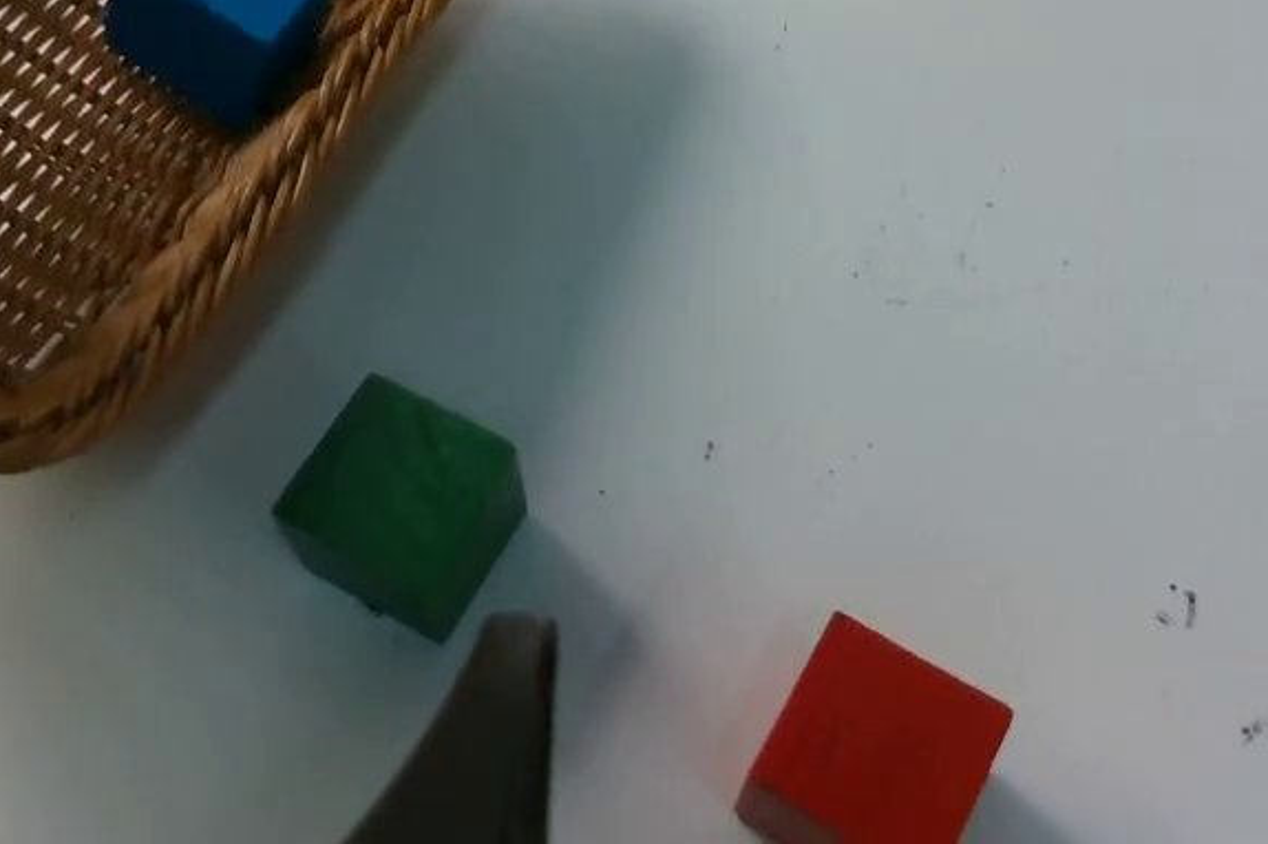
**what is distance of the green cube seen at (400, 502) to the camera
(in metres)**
roughly 0.361 m

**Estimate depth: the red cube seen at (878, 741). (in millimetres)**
roughly 328 mm

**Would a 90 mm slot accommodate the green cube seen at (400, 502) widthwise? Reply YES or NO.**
YES

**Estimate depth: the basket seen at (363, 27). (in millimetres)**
roughly 410 mm

